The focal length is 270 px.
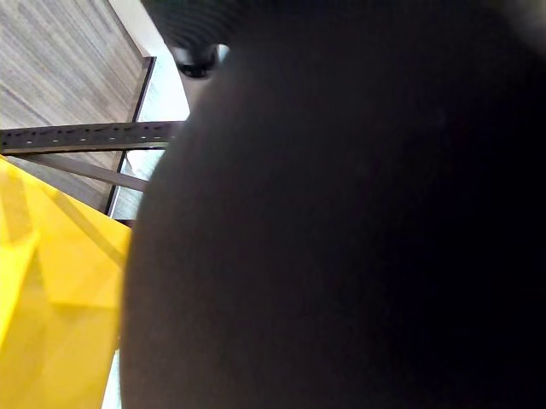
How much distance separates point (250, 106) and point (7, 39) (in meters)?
1.181

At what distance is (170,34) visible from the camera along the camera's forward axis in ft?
0.239

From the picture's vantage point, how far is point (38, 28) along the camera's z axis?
0.854 meters

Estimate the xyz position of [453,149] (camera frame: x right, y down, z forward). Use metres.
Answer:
(0.028, -0.011, 0.043)

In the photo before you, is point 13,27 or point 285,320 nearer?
point 285,320

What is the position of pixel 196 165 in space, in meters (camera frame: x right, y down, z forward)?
(-0.018, -0.012, 0.058)

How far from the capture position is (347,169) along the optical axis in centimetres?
4.8

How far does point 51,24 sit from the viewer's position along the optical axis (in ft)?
2.937

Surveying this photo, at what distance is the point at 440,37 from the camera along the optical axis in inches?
1.92

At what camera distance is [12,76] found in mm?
798

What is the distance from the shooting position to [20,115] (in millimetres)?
834

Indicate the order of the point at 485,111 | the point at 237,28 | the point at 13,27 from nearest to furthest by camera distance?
the point at 485,111 < the point at 237,28 < the point at 13,27

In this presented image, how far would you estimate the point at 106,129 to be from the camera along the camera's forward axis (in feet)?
1.646

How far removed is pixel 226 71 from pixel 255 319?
54mm

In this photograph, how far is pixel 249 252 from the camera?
0.052 meters

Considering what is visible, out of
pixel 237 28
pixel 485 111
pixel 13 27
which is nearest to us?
pixel 485 111

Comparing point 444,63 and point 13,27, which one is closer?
point 444,63

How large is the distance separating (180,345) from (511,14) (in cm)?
8.6

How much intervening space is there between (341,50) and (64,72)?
1.304 metres

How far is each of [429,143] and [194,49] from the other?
2.71 inches

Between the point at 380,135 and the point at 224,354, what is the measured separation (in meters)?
0.049

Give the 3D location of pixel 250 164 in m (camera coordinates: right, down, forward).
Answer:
(-0.006, -0.011, 0.055)

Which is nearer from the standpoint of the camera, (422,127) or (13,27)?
(422,127)
